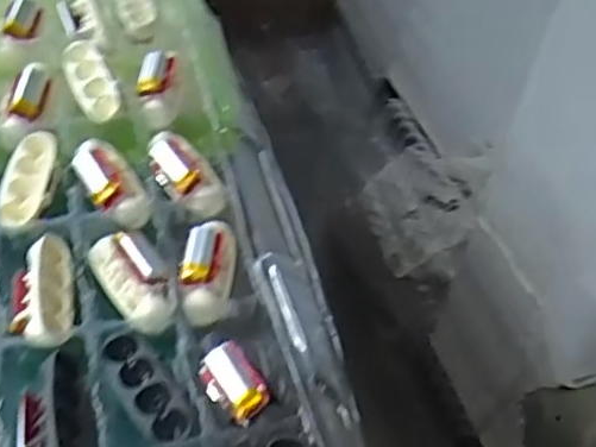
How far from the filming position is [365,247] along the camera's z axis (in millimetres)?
1378

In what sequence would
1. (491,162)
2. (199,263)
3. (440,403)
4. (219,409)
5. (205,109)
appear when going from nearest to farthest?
1. (219,409)
2. (199,263)
3. (205,109)
4. (440,403)
5. (491,162)

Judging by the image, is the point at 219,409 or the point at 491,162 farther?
the point at 491,162

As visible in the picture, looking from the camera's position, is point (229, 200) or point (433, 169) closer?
point (229, 200)

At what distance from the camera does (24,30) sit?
1.566 feet

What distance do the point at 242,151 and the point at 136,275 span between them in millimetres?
104

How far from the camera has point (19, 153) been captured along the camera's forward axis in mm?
411

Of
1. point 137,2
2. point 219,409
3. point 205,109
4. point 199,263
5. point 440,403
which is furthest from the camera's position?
point 440,403

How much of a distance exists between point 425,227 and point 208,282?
891mm

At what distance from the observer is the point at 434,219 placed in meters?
1.24

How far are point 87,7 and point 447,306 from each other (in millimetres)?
810

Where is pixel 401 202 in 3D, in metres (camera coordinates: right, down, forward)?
(0.188, -0.038, 1.329)

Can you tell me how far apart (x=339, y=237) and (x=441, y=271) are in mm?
253

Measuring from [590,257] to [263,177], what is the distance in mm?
808

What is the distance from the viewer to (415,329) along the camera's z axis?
1288 millimetres

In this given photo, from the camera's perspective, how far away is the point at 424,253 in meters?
1.22

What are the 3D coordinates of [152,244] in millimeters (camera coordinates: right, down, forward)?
(-79, 11, 393)

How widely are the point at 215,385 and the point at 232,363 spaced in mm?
13

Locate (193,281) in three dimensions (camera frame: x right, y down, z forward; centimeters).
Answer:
(-5.4, 3.0, 37.3)

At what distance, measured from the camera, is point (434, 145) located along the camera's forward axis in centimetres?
137.8

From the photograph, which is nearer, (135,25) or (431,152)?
(135,25)

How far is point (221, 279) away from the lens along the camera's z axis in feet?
1.28

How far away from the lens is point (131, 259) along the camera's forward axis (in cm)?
37.5
